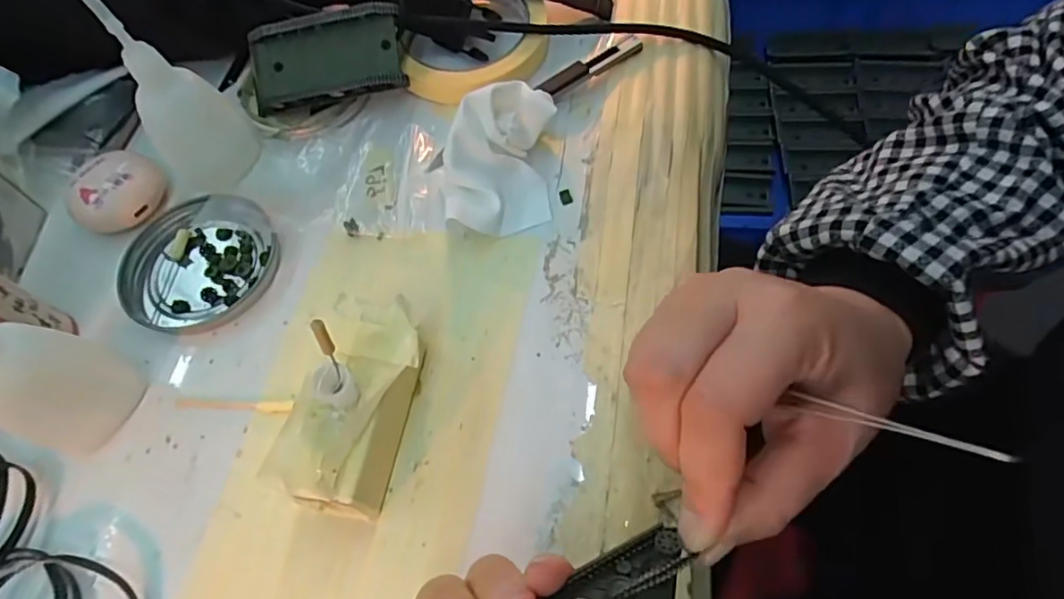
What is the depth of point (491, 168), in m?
0.296
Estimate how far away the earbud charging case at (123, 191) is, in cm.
32.0
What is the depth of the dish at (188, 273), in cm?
30.6
